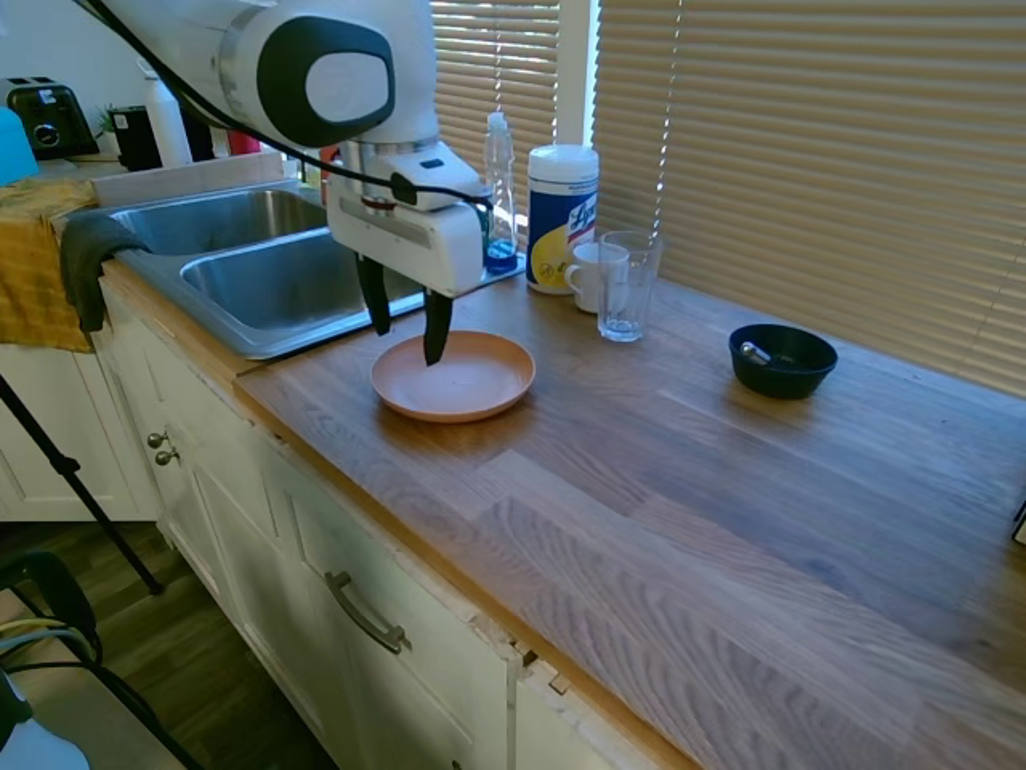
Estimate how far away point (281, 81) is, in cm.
41.7
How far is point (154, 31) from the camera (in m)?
0.45
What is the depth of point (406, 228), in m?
0.57
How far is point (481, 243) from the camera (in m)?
0.55
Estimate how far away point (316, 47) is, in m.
0.42
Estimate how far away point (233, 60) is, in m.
0.43
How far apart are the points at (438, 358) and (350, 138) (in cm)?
23.7
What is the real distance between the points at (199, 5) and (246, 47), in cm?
8.3
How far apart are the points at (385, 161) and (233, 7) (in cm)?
14.5
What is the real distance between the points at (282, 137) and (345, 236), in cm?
19.2
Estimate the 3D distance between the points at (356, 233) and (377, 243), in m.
0.04
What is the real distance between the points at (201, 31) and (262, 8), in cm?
5.7
